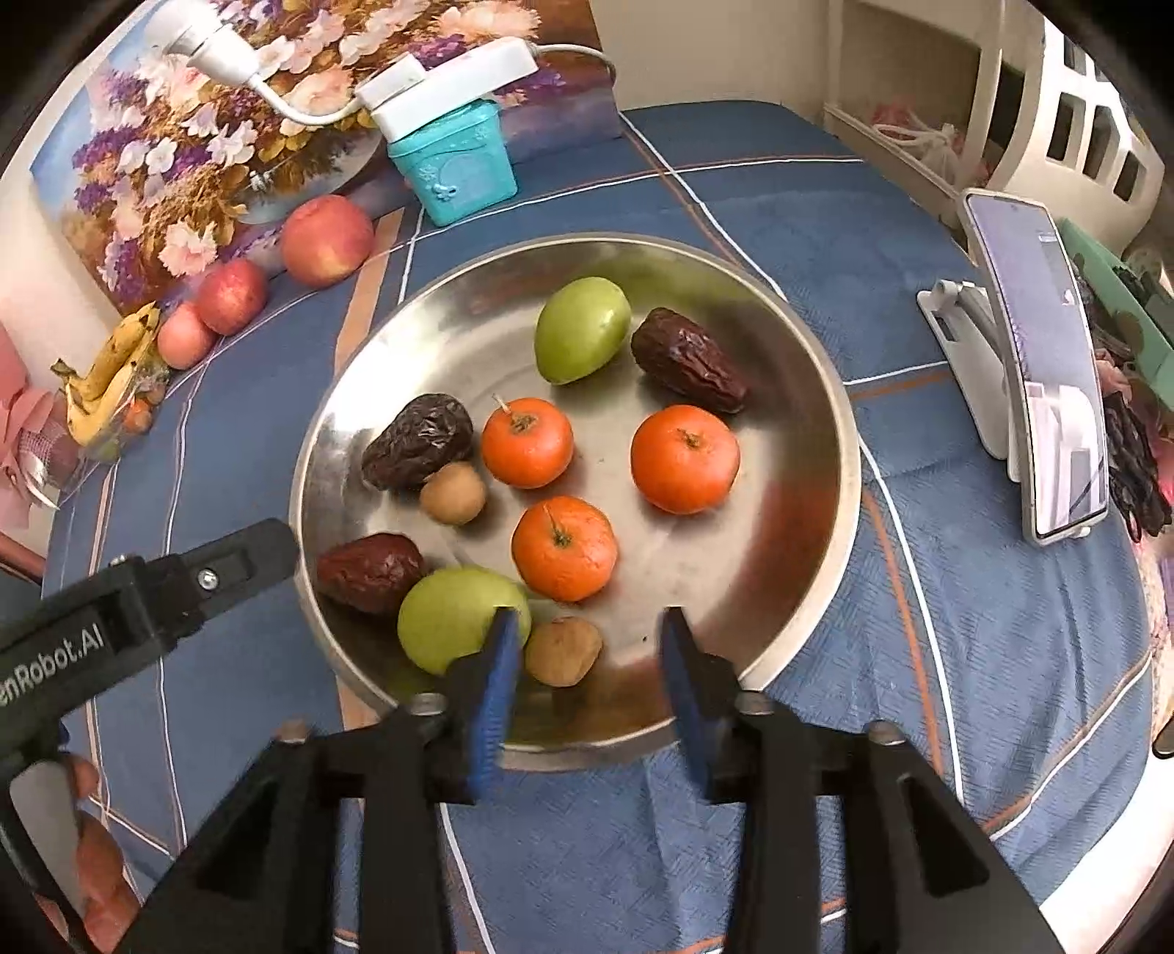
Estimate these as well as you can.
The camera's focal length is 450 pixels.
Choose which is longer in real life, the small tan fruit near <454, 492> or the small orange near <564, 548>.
The small orange

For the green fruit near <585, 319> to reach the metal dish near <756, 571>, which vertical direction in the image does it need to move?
Down

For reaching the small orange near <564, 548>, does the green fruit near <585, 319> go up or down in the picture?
Down

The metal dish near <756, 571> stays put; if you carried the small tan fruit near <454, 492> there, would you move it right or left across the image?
Right

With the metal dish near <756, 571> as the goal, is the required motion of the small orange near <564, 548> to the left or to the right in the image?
Right

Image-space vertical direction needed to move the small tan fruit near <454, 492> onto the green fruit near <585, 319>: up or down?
Up

